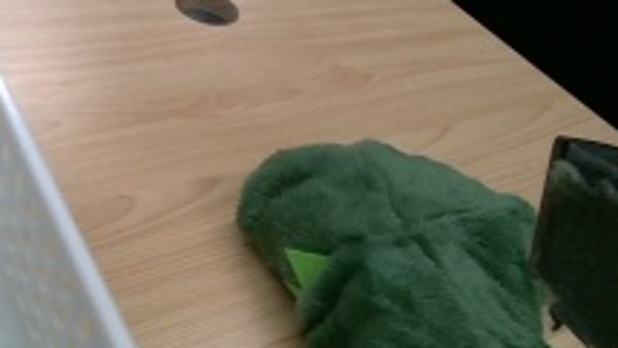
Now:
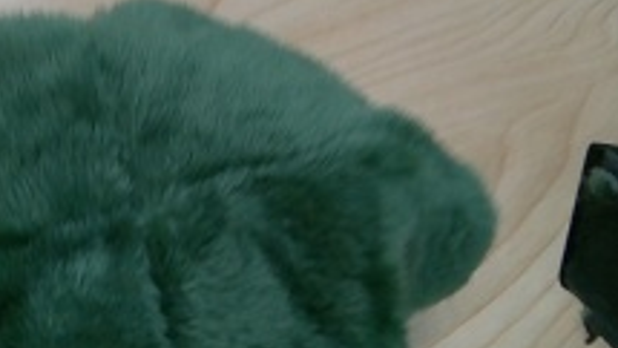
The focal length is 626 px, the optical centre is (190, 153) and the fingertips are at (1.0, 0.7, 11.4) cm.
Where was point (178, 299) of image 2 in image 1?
[438, 264]
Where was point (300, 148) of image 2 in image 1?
[478, 206]
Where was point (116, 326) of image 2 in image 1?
[418, 272]
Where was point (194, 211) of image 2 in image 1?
[435, 230]
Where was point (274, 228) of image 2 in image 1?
[472, 241]
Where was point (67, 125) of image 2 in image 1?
[365, 192]
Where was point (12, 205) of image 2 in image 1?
[349, 226]
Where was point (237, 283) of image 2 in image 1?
[460, 261]
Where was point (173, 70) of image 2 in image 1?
[408, 171]
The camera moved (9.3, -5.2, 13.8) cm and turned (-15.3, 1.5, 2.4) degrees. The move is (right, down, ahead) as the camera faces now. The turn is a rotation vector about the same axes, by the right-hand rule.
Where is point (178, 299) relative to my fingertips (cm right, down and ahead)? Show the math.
Match in image 1: (438, 264)
Lens distortion: small
With the camera's turn undone = (438, 264) rotated by (15.3, -1.5, -2.4) degrees = (418, 85)
Shift in x = 418 - 178 = 240 px
Pixels from centre = 418 - 190 = 228 px
Depth = (focal length * move right - pixels from centre * move ahead) / shift = (626 * 9.3 - 228 * 13.8) / 240 = (5821.8 - 3146.4) / 240 = 2675.4 / 240 = 11.1 cm
Right of the camera = (x - centre x) * depth / focal length = (178 - 190) * 11.1 / 626 = -0.2 cm
Down from the camera = (y - centre y) * depth / focal length = (299 - 153) * 11.1 / 626 = 2.6 cm
From the fingertips = (right, down, depth) - fingertips = (-0.2, 2.6, 11.1) - (1.0, 0.7, 11.4) = (-1.2, 1.9, -0.3) cm
Between the fingers? maybe
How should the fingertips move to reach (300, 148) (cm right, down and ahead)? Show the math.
Match in image 1: (478, 206)
Lens distortion: small
With the camera's turn undone = (478, 206) rotated by (15.3, -1.5, -2.4) degrees = (461, 26)
Shift in x = 461 - 300 = 161 px
Pixels from centre = 461 - 190 = 271 px
Depth = (focal length * move right - pixels from centre * move ahead) / shift = (626 * 9.3 - 271 * 13.8) / 161 = (5821.8 - 3739.8) / 161 = 2082 / 161 = 12.9 cm
Right of the camera = (x - centre x) * depth / focal length = (300 - 190) * 12.9 / 626 = 2.3 cm
Down from the camera = (y - centre y) * depth / focal length = (148 - 153) * 12.9 / 626 = -0.1 cm
From the fingertips = (right, down, depth) - fingertips = (2.3, -0.1, 12.9) - (1.0, 0.7, 11.4) = (1.3, -0.8, 1.5) cm
Between the fingers? no
